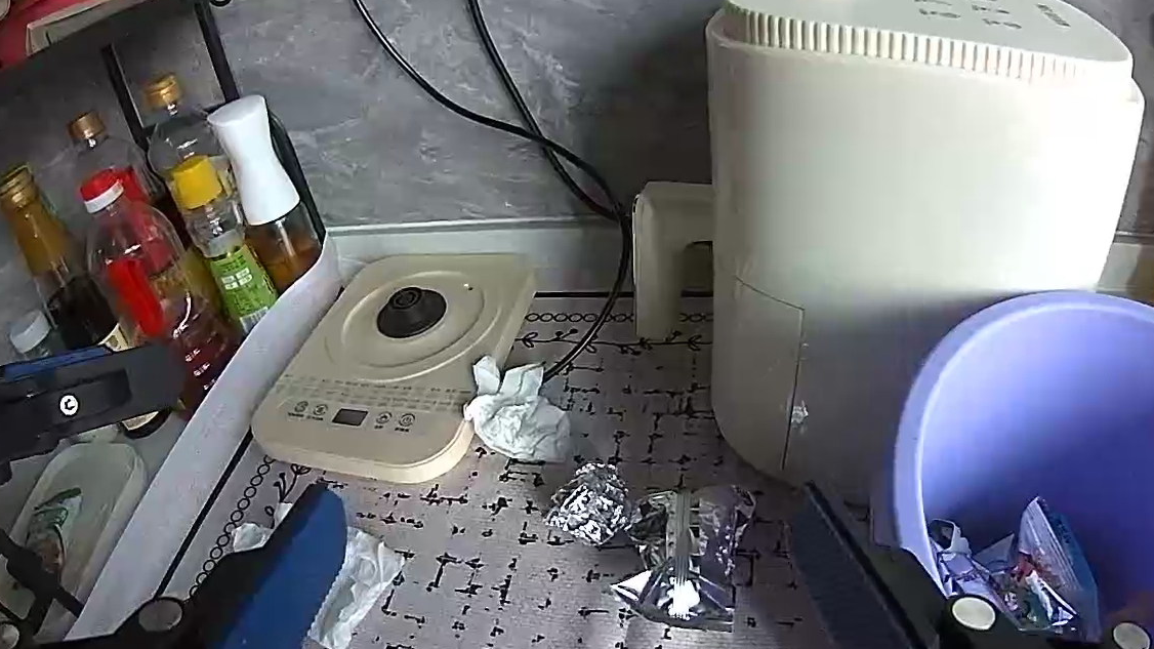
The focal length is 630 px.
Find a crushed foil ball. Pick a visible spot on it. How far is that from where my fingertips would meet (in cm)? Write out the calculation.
Where the fingertips would meet: at (568, 487), depth ≈ 12.9 cm
Crushed foil ball: at (593, 505), depth ≈ 31.5 cm
Ahead = object depth - fingertip depth = 31.5 - 12.9 = 18.6 cm
Right of the fingertips ≈ 1.5 cm
Down from the fingertips ≈ 6.3 cm
Distance = √(ahead² + right² + down²) = √(18.6² + 1.5² + 6.3²) = 19.7 cm
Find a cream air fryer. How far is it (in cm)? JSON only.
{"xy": [923, 145], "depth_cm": 18.6}
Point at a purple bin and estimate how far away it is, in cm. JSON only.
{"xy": [1095, 367], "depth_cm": 18.7}
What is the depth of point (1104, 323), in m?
0.179
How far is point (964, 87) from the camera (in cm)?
16.8
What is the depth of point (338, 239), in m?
0.571
